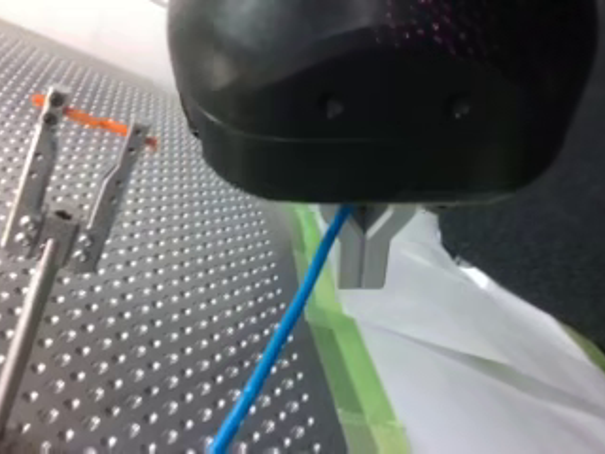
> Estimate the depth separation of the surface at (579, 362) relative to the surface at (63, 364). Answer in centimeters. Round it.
36 cm
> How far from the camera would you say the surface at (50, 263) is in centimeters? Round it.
21 cm
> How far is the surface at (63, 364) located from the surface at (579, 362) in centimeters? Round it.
59 cm
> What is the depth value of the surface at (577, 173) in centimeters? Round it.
74 cm
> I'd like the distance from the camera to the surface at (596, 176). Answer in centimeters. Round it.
73 cm
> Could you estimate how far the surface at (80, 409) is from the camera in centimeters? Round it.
29 cm
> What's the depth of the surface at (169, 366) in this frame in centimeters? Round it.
34 cm
